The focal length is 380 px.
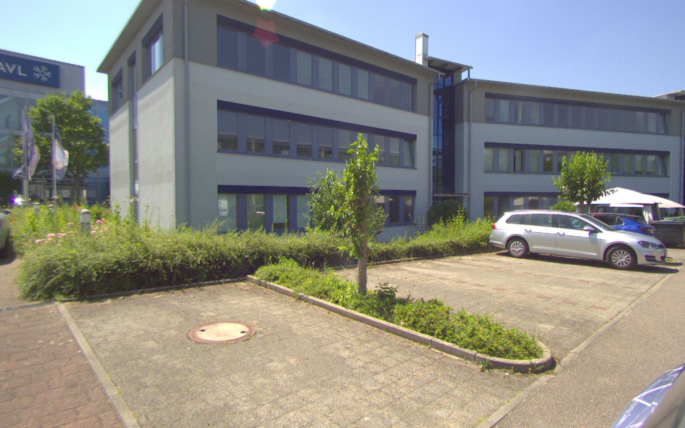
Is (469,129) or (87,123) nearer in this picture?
(469,129)

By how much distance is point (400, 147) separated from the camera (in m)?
22.1

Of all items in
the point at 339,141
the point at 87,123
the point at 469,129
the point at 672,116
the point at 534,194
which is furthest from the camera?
the point at 87,123

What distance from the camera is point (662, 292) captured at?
7076 mm

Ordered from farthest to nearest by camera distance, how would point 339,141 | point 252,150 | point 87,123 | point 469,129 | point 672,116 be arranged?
point 87,123 → point 672,116 → point 469,129 → point 339,141 → point 252,150

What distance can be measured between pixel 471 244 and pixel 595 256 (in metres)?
3.49

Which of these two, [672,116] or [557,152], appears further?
[672,116]

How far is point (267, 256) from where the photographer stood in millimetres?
7525

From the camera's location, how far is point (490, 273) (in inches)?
341

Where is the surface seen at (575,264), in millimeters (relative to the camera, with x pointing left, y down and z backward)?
(-6316, 1327, -10434)

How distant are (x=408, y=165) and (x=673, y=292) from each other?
1613 cm

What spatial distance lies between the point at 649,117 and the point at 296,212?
29.4 meters

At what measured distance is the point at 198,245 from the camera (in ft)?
23.4

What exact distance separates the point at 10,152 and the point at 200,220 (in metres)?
35.2

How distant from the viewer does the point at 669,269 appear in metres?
9.88

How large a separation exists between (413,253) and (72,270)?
8.04m

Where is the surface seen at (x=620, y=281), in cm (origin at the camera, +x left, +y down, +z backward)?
(-585, 136, -812)

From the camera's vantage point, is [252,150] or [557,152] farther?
[557,152]

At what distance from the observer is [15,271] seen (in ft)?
18.1

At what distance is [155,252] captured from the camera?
20.9 ft

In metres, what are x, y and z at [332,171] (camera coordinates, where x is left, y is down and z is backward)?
(0.13, -0.55, -5.17)

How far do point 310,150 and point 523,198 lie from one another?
1664 centimetres

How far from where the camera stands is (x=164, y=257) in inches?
250
